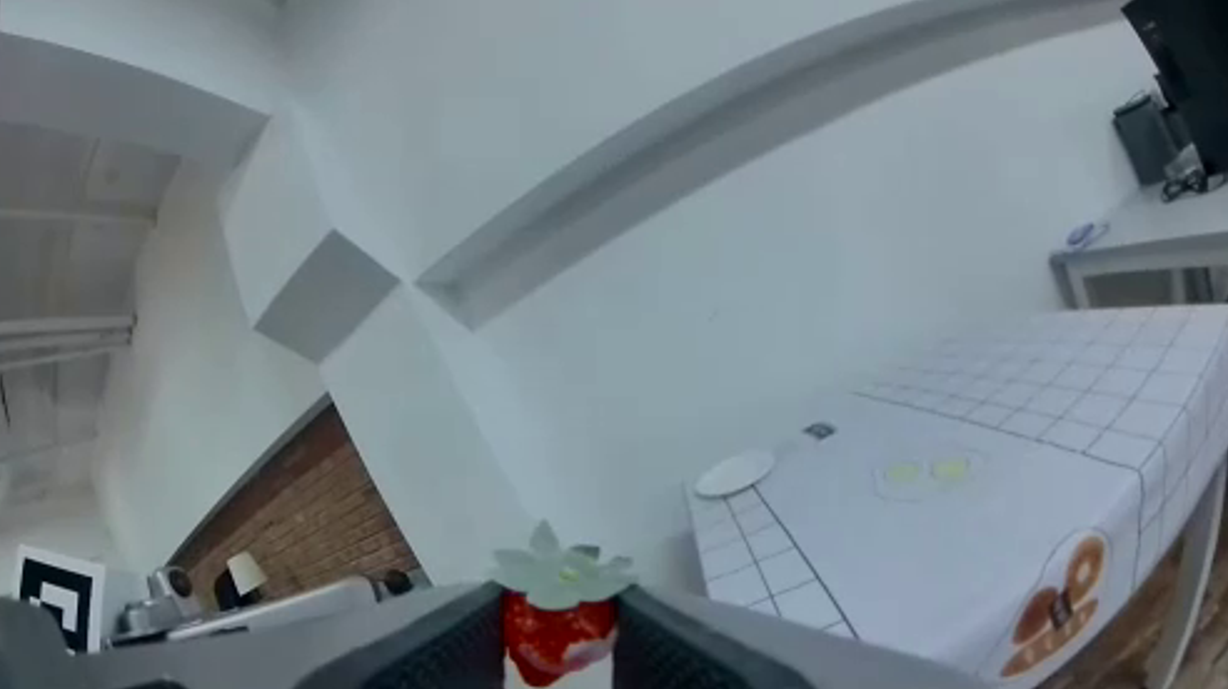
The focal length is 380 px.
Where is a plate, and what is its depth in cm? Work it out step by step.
Position in the image: (732, 475)
Edges: (694, 492), (775, 457)
Size in pixels = √((775 - 694)² + (492 - 457)²) = 88 px
Real size ≈ 16.1 cm
Distance from the camera = focal length × real size / size in pixels = 380 × 16.1 / 88 = 69.5 cm
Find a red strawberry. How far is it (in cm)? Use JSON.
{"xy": [565, 637], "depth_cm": 9.4}
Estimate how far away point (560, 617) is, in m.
0.095
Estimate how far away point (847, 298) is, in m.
0.724
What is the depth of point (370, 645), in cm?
6.4
